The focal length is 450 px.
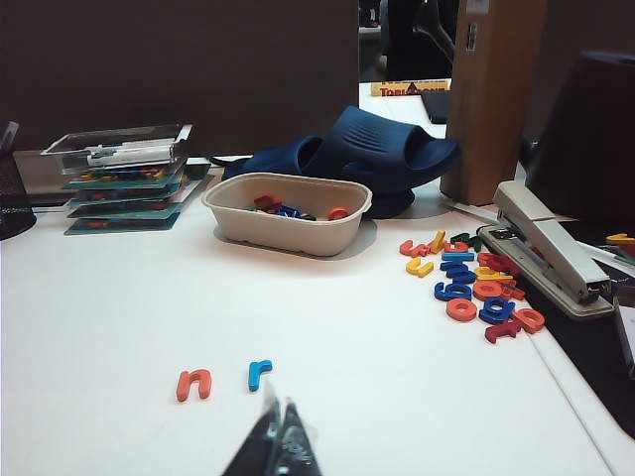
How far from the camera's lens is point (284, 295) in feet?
1.374

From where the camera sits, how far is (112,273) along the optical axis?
0.467 m

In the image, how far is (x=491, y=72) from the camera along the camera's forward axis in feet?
1.620

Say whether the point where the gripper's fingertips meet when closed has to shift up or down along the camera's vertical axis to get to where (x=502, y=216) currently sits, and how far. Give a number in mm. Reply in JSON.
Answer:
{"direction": "up", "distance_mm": 58}

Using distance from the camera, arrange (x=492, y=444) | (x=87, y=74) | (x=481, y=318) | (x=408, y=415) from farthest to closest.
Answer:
(x=87, y=74) → (x=481, y=318) → (x=408, y=415) → (x=492, y=444)

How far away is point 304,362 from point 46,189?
0.566 meters

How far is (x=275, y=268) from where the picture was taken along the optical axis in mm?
461

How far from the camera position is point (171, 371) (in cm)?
33.8

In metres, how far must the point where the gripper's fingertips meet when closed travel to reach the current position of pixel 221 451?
0.209

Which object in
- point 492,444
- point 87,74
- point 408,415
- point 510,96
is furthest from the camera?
point 87,74

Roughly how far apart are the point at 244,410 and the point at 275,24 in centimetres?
53.5

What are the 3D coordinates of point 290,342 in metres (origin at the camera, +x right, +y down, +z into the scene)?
(-0.026, 0.085, 0.359)

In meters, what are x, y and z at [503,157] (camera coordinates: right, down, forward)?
(0.219, -0.097, 0.551)

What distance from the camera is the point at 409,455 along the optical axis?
0.268 metres

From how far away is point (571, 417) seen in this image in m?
0.286

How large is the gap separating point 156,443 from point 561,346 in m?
0.294

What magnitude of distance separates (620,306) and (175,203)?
0.491 metres

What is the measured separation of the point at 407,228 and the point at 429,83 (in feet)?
2.723

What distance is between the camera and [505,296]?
15.60 inches

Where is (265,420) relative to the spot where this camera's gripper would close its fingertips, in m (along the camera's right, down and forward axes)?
(-0.029, 0.083, 0.198)

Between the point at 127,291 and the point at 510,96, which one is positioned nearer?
the point at 127,291

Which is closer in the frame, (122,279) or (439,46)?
(122,279)

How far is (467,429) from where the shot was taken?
0.282 metres

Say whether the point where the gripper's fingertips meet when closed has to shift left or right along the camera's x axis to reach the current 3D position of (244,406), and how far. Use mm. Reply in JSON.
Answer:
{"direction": "left", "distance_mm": 44}

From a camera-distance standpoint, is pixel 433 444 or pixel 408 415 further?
pixel 408 415

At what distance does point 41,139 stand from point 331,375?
0.640m

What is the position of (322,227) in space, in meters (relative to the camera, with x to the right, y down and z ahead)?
(0.000, -0.009, 0.443)
